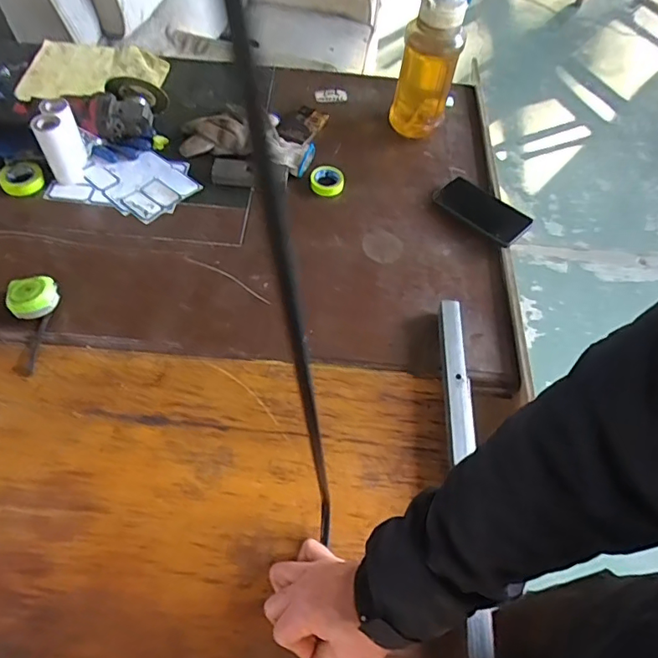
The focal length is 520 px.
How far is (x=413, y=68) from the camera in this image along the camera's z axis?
3.160ft

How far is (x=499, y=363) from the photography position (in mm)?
719

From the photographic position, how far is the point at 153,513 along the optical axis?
1.933 ft

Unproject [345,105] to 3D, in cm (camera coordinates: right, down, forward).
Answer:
(3.2, -44.4, 103.9)

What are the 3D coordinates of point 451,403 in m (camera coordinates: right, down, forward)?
(0.155, 0.094, 0.660)

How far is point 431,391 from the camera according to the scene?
683 mm

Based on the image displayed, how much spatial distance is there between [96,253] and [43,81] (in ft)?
1.67

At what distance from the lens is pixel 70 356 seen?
2.264 feet

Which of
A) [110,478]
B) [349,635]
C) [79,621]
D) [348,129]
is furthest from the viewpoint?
[348,129]

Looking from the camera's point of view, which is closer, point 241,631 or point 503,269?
point 241,631

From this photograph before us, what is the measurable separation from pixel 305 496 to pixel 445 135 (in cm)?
70.4

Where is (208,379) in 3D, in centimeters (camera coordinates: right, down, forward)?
(-15.7, 6.6, 68.2)

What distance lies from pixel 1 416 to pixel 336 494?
424 millimetres

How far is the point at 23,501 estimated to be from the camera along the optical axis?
1.946ft

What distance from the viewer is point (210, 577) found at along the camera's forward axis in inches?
21.95

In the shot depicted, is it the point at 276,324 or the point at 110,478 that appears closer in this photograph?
the point at 110,478

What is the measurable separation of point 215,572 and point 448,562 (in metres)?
0.27

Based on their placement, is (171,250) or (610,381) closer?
(610,381)

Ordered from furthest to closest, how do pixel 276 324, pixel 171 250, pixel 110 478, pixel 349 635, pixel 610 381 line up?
pixel 171 250, pixel 276 324, pixel 110 478, pixel 349 635, pixel 610 381

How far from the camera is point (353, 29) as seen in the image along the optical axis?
215.9cm

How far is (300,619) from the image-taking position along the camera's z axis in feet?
1.59

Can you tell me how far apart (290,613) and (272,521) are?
0.365ft

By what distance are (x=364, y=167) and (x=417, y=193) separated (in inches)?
4.68
